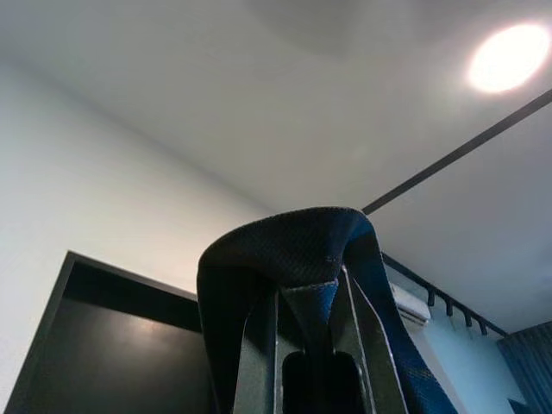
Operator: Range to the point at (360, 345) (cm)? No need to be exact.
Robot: 7 cm
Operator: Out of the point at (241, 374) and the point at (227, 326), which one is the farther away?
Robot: The point at (227, 326)
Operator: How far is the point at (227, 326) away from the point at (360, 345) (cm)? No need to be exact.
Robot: 4 cm
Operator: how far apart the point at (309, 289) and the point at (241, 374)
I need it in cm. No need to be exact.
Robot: 2 cm
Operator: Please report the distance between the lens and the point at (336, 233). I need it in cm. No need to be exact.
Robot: 8 cm
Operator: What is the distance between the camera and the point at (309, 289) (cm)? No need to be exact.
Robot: 8 cm
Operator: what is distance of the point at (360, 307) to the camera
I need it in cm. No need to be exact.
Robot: 8 cm
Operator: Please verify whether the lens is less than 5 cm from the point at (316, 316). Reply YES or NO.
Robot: NO
